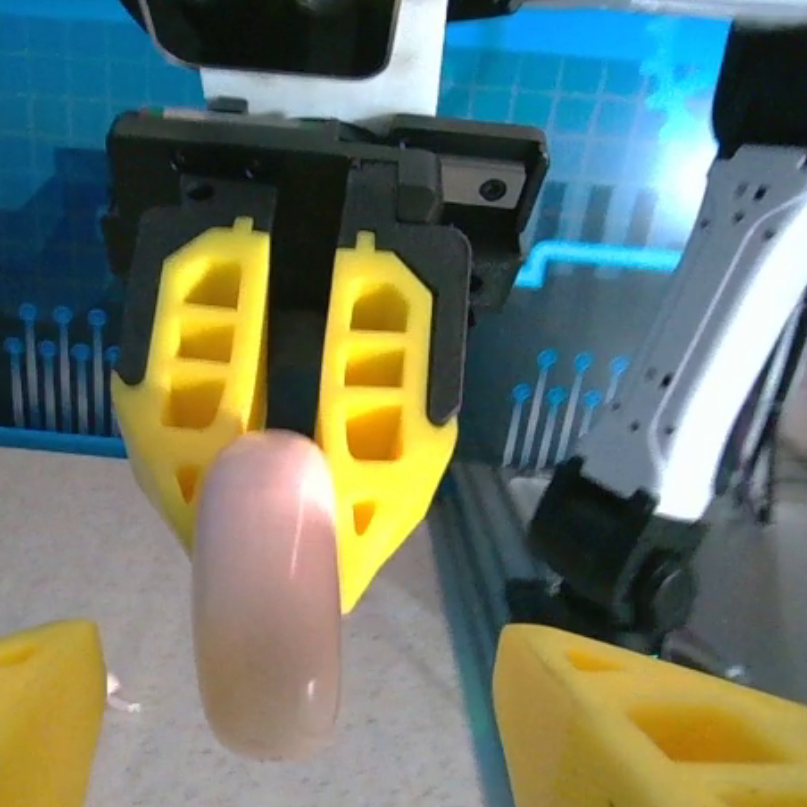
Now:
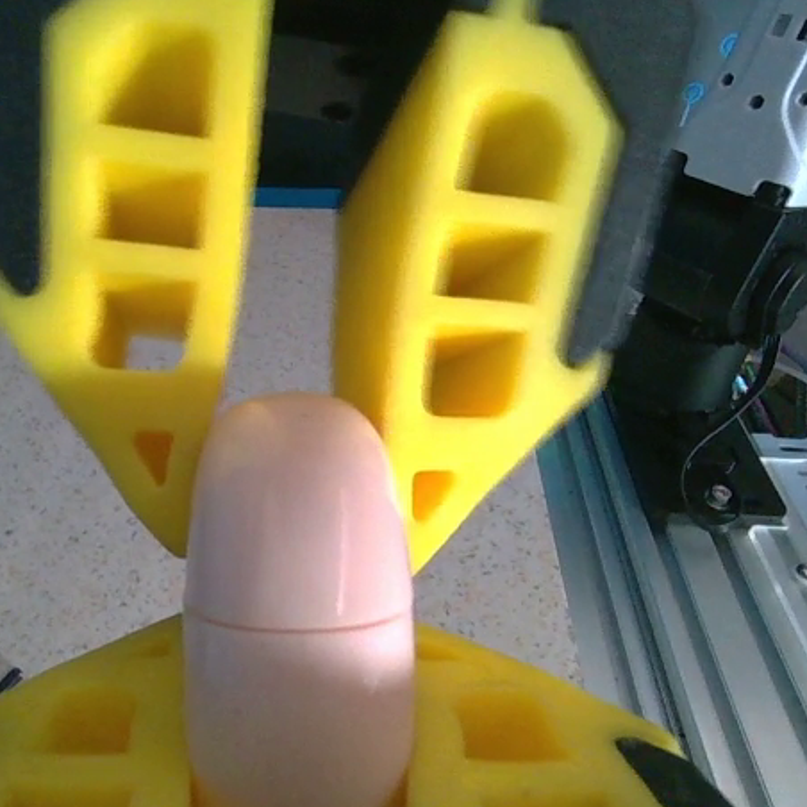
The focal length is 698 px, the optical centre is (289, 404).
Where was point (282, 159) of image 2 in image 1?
hidden
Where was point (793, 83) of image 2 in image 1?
[658, 415]
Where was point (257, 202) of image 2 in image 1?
hidden
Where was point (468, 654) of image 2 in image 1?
moved
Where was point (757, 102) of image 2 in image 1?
[634, 427]
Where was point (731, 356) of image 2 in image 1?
[642, 643]
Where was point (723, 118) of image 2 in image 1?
[611, 436]
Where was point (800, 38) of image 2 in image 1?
[663, 385]
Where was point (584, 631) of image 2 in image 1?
out of view
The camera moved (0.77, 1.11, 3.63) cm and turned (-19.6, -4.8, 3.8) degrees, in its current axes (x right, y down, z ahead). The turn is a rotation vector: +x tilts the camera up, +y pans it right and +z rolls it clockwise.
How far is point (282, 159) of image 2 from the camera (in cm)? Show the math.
Same point in image 1: hidden, so can't triangulate
Depth ≈ 68.4 cm
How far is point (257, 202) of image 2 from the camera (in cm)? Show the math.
Same point in image 1: hidden, so can't triangulate
Depth ≈ 68.1 cm
